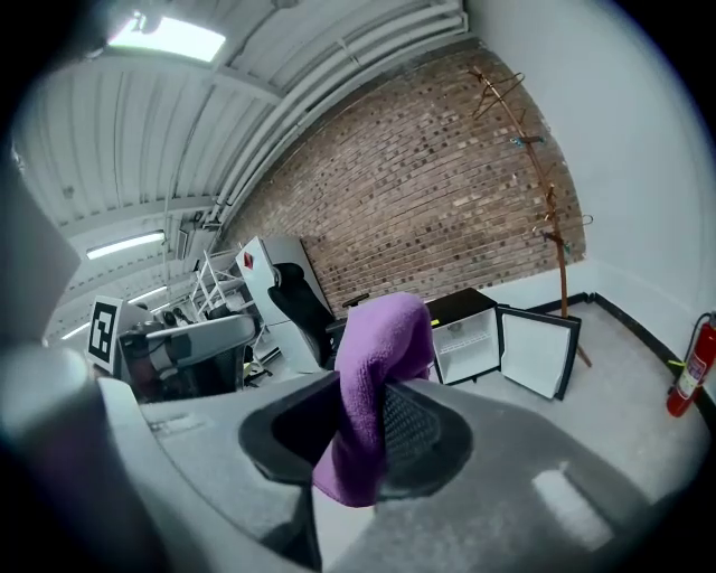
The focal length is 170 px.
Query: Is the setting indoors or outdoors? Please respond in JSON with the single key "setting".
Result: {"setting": "indoors"}
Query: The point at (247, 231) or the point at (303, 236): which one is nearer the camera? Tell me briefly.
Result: That's the point at (303, 236).
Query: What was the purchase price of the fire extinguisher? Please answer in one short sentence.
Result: The purchase price of the fire extinguisher cannot be determined from the photo.
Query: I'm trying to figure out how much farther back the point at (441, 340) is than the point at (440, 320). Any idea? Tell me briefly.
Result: I'd say 164 millimeters.
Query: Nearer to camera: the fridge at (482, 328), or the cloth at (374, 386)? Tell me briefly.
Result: The cloth is in front.
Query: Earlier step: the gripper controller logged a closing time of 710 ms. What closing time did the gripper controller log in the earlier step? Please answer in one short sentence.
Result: The gripper controller logged a closing time of 710 ms.
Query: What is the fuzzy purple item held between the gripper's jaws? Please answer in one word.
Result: Cloth
